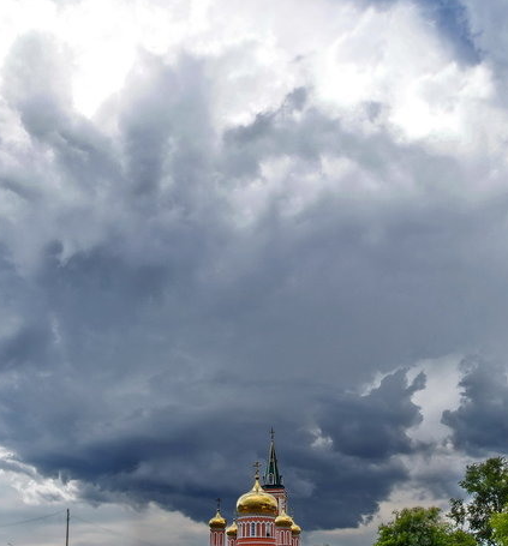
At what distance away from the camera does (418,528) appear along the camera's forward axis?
185 ft

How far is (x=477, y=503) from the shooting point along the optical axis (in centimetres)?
6145

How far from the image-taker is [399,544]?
5628 centimetres

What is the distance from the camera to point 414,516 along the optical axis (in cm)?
5710
